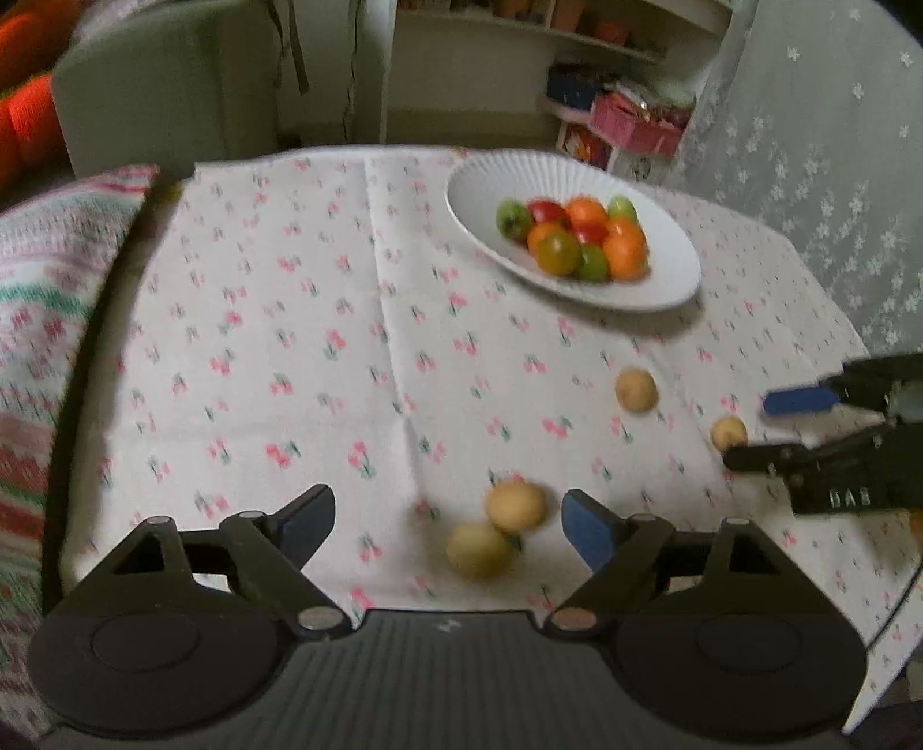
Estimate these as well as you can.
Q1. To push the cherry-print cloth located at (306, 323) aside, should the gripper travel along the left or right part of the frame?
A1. left

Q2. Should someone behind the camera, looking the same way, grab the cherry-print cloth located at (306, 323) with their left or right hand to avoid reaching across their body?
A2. left

